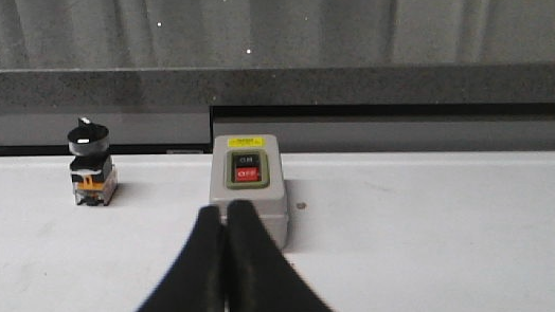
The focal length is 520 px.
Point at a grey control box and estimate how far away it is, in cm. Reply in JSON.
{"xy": [247, 171], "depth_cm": 40.6}
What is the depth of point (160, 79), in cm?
50.2
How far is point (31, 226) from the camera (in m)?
0.438
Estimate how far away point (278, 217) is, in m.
0.382
